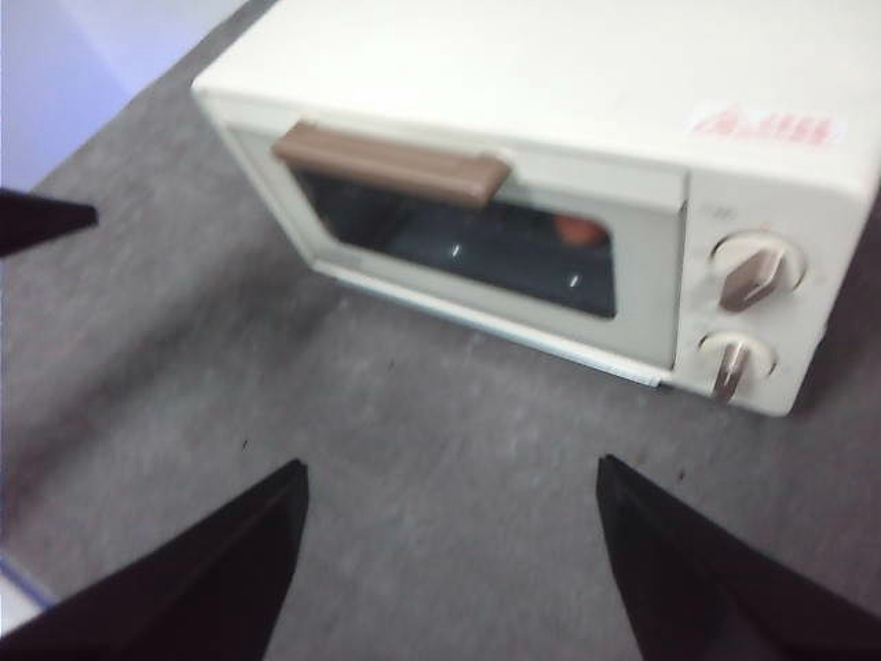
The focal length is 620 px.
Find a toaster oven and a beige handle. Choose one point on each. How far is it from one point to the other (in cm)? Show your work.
Toaster oven: pixel (625, 189), depth ≈ 27.1 cm
Beige handle: pixel (415, 171), depth ≈ 29.8 cm
Difference across the image ≈ 9.5 cm
Depth difference = 29.8 − 27.1 = 2.7 cm
Total distance = √(difference across the image² + depth difference²) = √(9.5² + 2.7²) = 9.9 cm
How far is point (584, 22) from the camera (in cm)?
31.3
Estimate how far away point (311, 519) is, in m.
0.41
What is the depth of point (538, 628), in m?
0.34
